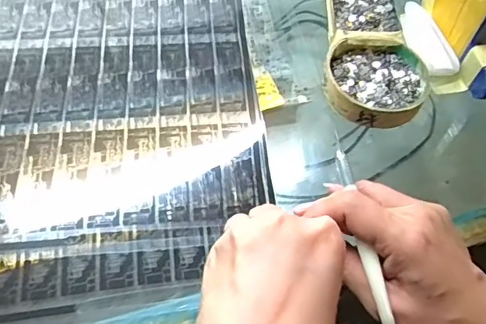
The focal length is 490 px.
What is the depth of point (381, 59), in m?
0.380
